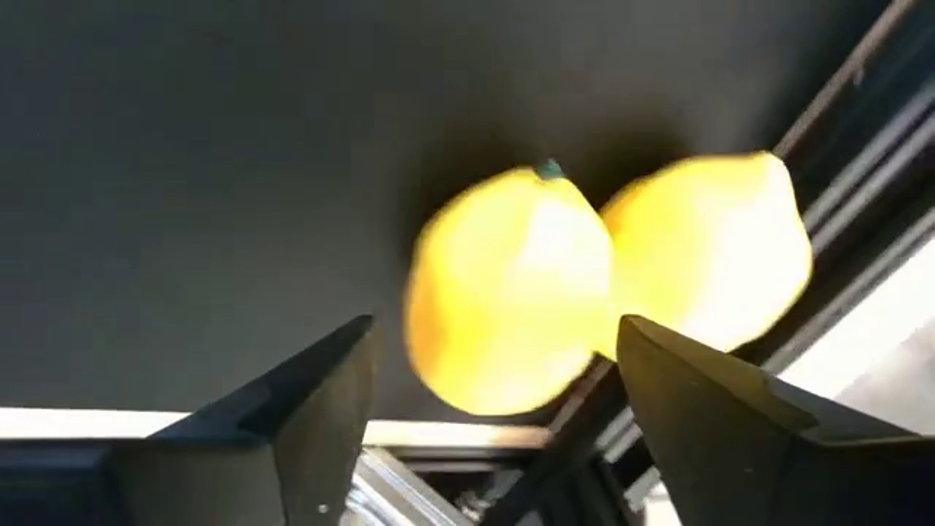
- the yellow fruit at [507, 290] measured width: 2.1 in.
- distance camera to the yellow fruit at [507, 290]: 4.4 in.
